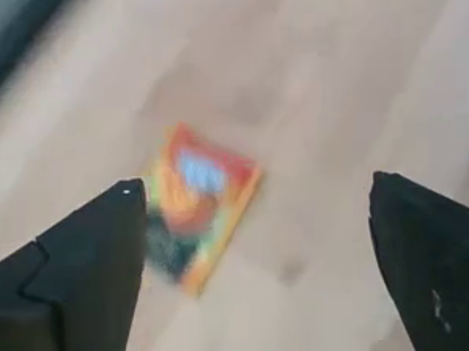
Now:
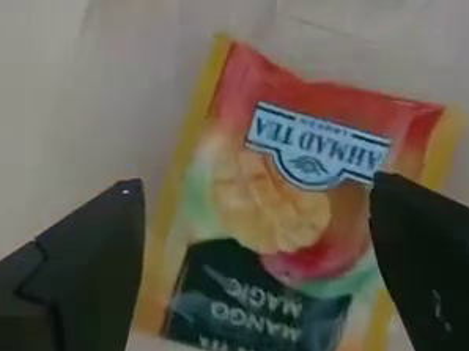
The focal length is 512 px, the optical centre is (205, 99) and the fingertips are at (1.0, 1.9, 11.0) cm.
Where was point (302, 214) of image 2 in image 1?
[188, 202]
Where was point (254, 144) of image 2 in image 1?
[176, 168]
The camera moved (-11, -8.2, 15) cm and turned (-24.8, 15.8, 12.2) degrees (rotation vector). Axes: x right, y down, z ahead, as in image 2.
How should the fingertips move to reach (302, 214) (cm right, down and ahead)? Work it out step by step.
Match in image 1: (188, 202)
Lens distortion: small
With the camera's turn undone = (188, 202) rotated by (24.8, -15.8, -12.2) degrees = (39, -6)
Shift in x = 39 - 302 = -263 px
Pixels from centre = 39 - 205 = -166 px
Depth = (focal length × move right - pixels from centre × move ahead) / shift = (512 × (-11) - (-166) × 15) / (-263) = (-5632 - (-2490)) / (-263) = -3142 / (-263) = 11.9 cm
Right of the camera = (x - centre x) × depth / focal length = (302 - 205) × 11.9 / 512 = 2.3 cm
Down from the camera = (y - centre y) × depth / focal length = (214 - 99) × 11.9 / 512 = 2.7 cm
From the fingertips = (right, down, depth) - fingertips = (2.3, 2.7, 11.9) - (1.0, 1.9, 11.0) = (1.3, 0.8, 0.9) cm
Between the fingers? maybe
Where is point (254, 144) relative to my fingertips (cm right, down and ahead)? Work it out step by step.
Match in image 1: (176, 168)
Lens distortion: small
With the camera's turn undone = (176, 168) rotated by (24.8, -15.8, -12.2) degrees = (15, -39)
Shift in x = 15 - 254 = -239 px
Pixels from centre = 15 - 205 = -190 px
Depth = (focal length × move right - pixels from centre × move ahead) / shift = (512 × (-11) - (-190) × 15) / (-239) = (-5632 - (-2850)) / (-239) = -2782 / (-239) = 11.6 cm
Right of the camera = (x - centre x) × depth / focal length = (254 - 205) × 11.6 / 512 = 1.1 cm
Down from the camera = (y - centre y) × depth / focal length = (144 - 99) × 11.6 / 512 = 1.0 cm
From the fingertips = (right, down, depth) - fingertips = (1.1, 1.0, 11.6) - (1.0, 1.9, 11.0) = (0.1, -0.9, 0.6) cm
Between the fingers? maybe
